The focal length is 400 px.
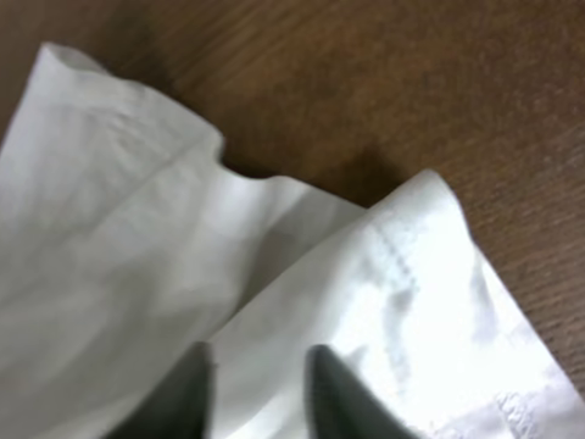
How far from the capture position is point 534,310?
4.83 inches

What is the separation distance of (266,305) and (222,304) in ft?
0.089

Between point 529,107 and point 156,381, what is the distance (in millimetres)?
167

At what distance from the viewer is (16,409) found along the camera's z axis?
0.189 m

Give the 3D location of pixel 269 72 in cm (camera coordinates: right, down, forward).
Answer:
(-0.9, -5.5, 14.7)

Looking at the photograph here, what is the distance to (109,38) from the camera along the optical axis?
170mm

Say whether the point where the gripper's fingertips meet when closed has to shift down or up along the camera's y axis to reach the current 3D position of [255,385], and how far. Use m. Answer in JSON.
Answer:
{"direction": "down", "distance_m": 0.019}

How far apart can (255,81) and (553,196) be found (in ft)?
0.343

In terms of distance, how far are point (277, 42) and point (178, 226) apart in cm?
8.0

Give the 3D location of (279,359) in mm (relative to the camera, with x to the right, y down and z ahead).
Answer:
(-4, 44, 125)

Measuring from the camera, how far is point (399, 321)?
120 millimetres

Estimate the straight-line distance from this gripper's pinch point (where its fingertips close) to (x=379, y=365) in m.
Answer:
0.046

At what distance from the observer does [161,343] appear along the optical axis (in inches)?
6.35

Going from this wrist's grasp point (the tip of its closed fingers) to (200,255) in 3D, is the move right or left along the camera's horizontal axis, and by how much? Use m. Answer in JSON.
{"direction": "left", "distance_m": 0.027}

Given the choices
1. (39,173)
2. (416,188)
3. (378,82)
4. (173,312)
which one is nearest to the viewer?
(416,188)

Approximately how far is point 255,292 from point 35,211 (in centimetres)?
12.4

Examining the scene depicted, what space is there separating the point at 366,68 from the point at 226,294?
9.4cm

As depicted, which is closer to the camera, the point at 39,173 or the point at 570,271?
the point at 570,271

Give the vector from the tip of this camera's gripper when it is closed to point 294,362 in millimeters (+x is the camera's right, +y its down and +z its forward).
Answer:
(9, 10, 30)

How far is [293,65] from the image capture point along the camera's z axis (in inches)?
5.68

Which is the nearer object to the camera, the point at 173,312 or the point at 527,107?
the point at 527,107

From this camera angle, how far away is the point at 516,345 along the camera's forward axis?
119 mm

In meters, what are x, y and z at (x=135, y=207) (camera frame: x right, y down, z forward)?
(-0.067, -0.005, 0.164)

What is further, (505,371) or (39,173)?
(39,173)

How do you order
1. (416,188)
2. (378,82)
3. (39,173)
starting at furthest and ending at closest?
(39,173), (378,82), (416,188)

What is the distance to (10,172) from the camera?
190 mm

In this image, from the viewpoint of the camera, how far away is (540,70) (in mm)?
122
